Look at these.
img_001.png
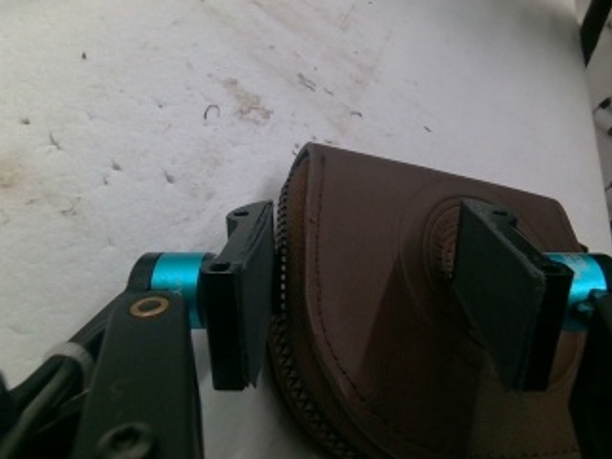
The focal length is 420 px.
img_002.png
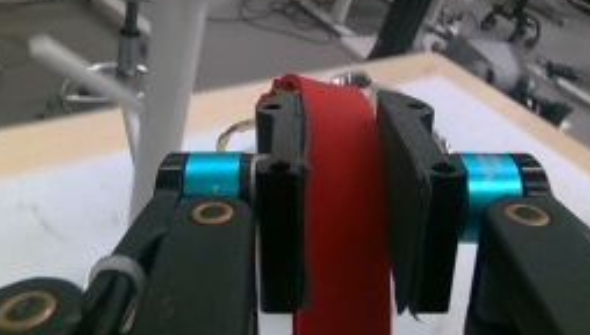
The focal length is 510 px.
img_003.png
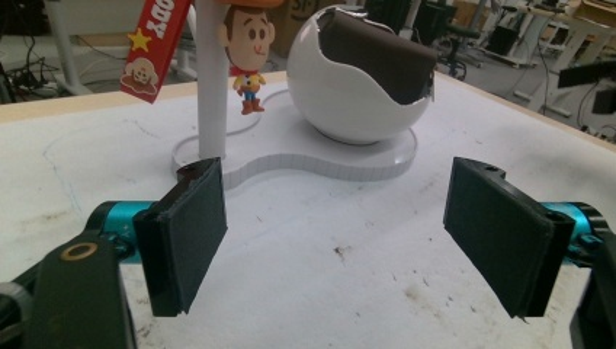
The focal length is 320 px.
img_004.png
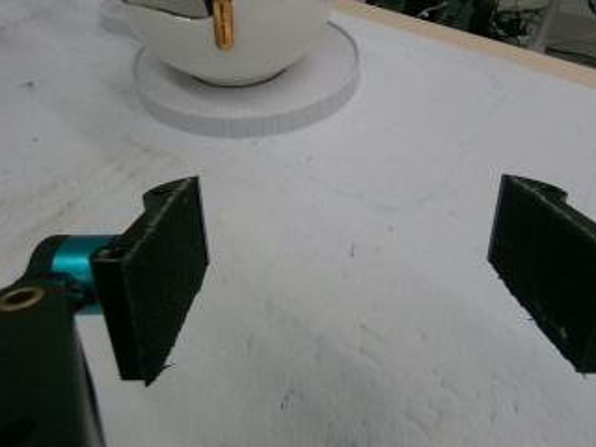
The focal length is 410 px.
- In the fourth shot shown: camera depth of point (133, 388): 6.2 inches
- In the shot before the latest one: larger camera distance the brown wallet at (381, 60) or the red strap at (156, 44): The brown wallet
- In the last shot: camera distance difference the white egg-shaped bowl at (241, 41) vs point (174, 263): 5.5 inches
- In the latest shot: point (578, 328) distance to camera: 3.0 inches
